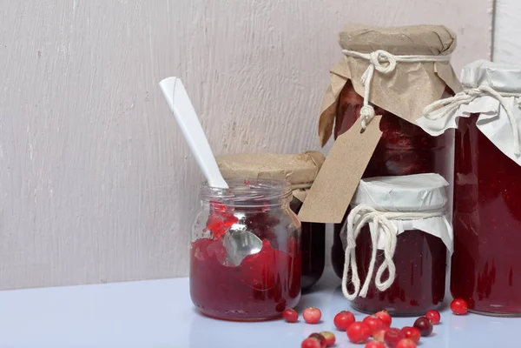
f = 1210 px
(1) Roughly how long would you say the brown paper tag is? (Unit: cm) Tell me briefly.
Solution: My estimate is 8.0 cm.
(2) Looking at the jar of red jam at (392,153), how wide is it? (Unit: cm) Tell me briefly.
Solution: Best guess: 8.5 cm.
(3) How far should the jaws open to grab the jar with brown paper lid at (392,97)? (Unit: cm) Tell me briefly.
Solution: Somewhere near 8.7 cm.
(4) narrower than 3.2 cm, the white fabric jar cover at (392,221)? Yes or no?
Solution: no
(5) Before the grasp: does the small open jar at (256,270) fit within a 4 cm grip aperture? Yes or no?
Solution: no
